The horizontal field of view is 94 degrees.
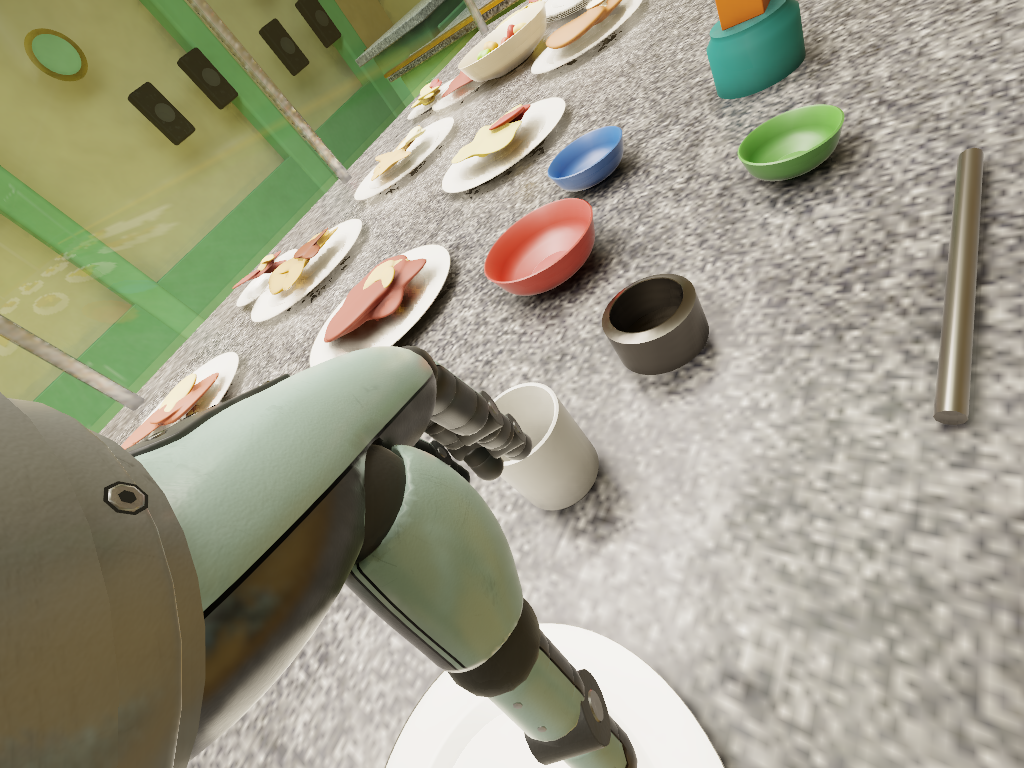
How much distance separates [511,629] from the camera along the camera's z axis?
0.325ft

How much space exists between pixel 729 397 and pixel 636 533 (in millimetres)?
153

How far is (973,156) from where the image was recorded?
44.2 centimetres

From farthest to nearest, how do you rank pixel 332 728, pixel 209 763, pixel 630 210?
pixel 630 210
pixel 209 763
pixel 332 728

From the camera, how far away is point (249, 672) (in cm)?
5.9

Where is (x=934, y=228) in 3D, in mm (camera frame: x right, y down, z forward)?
(387, -142, 438)

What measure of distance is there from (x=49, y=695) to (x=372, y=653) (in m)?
0.518

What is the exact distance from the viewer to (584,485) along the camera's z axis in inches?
17.68

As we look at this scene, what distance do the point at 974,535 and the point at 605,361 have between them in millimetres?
338

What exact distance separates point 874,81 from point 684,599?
0.691 meters

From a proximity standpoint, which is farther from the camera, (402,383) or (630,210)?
(630,210)

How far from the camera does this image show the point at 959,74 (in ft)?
1.772

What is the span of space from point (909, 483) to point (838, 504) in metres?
0.045

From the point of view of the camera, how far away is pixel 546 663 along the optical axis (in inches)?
4.27

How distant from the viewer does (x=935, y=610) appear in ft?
0.927

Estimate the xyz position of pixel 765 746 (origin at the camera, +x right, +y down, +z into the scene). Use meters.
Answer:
(0.151, 0.216, 0.285)

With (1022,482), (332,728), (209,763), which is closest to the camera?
(1022,482)

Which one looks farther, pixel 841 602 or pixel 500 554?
pixel 841 602

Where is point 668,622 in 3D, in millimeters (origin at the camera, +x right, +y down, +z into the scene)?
(116, 176, 354)

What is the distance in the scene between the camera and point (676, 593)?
0.363 m

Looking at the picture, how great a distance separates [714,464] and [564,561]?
156 millimetres

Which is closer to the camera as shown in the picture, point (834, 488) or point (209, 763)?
point (834, 488)

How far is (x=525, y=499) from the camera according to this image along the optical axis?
494 mm
